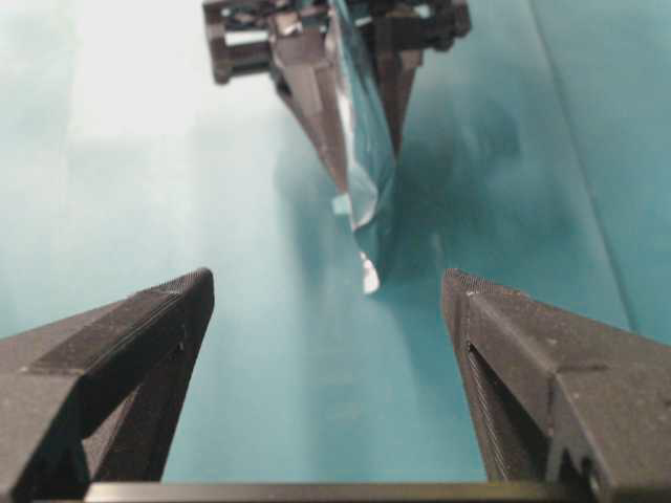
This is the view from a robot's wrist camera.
is the spot at pixel (351, 125) nearer to camera compared to the spot at pixel (515, 94)
Return a boolean. true
